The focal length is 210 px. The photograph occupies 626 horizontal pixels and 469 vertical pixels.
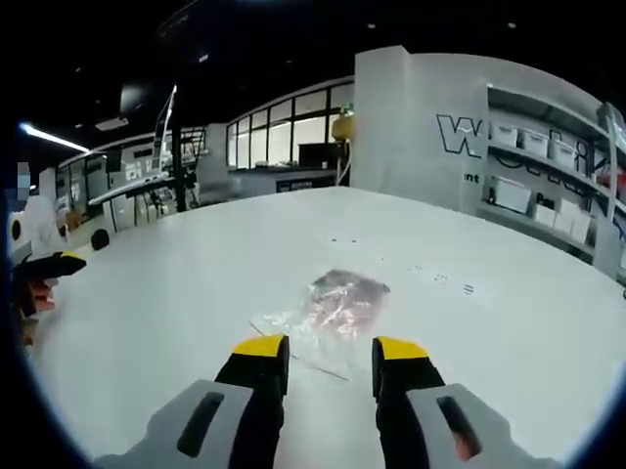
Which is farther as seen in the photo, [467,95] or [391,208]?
[467,95]

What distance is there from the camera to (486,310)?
18.9 centimetres

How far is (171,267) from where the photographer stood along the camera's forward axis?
9.95 inches

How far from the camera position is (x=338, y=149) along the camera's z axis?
7.909 ft

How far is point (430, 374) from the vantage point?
6.5 centimetres

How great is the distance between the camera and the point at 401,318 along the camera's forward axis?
0.191m

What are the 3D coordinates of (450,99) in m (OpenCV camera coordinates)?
(1.480, -1.704, 1.645)

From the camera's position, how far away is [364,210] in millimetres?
606

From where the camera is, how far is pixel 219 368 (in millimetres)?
124

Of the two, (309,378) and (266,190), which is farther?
(266,190)

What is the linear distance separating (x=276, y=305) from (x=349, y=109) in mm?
3659

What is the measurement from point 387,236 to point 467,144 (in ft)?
7.542

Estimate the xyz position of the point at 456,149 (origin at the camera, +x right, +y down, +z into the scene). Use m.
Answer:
(1.522, -1.097, 1.853)

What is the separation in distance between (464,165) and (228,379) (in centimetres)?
260.7

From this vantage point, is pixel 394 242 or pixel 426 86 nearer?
pixel 394 242

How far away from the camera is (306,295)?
8.78 inches

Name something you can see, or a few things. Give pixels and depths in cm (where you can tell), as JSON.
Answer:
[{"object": "resealable bag", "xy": [328, 311], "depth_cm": 20.1}, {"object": "white table", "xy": [509, 332]}]

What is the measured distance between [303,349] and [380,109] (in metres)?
2.738
